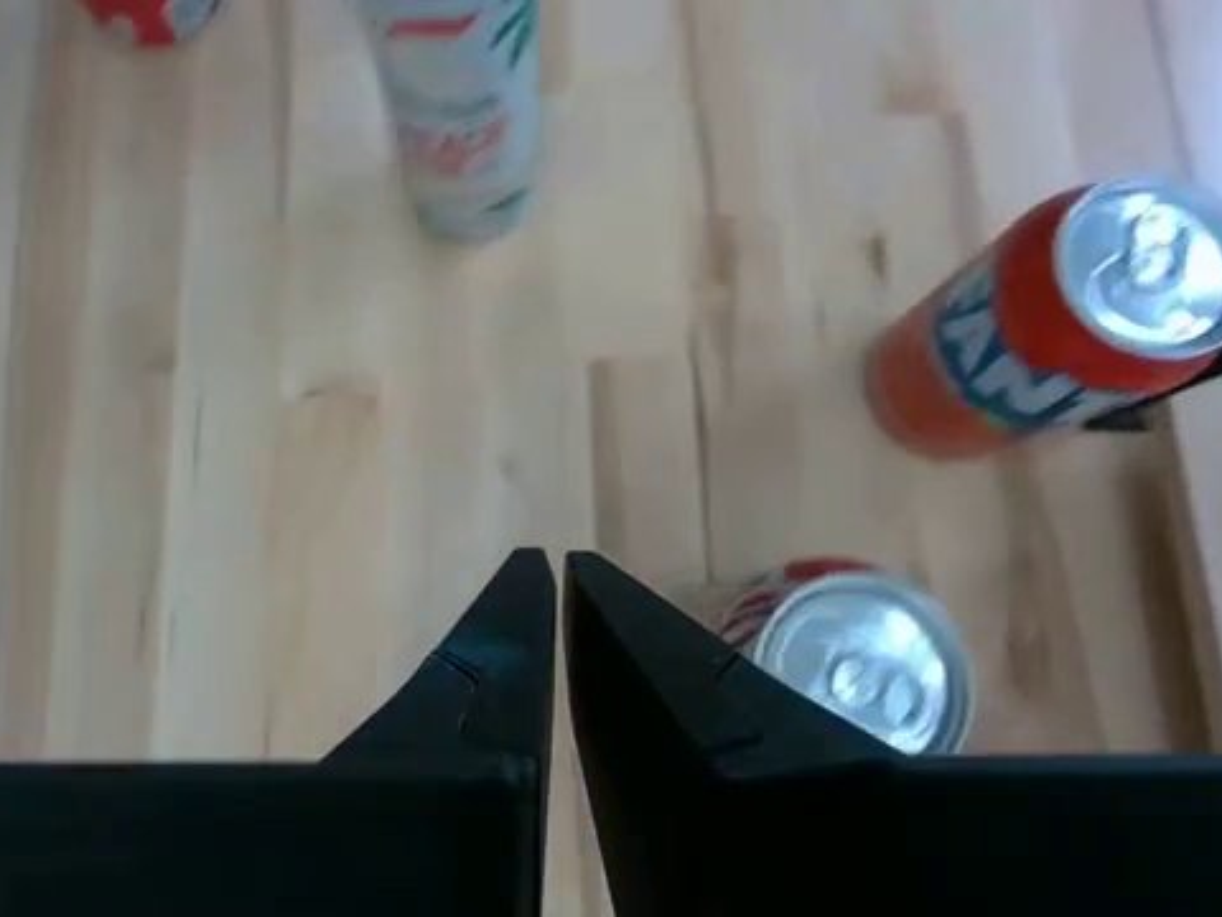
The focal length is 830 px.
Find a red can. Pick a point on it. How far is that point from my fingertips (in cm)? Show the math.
Where the fingertips would meet: at (574, 593), depth ≈ 10.9 cm
Red can: at (1085, 317), depth ≈ 22.3 cm
Forward = object depth - fingertip depth = 22.3 - 10.9 = 11.4 cm
Right of the fingertips ≈ 15.1 cm
Down from the fingertips ≈ -5.5 cm
Distance = √(forward² + right² + down²) = √(11.4² + 15.1² + (-5.5)²) = 19.7 cm
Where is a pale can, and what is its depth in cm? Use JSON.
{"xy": [456, 47], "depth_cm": 24.1}
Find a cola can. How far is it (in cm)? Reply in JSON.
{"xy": [836, 625], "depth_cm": 20.8}
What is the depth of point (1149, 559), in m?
0.325
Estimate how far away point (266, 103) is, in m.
0.383
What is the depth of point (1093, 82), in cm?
37.1
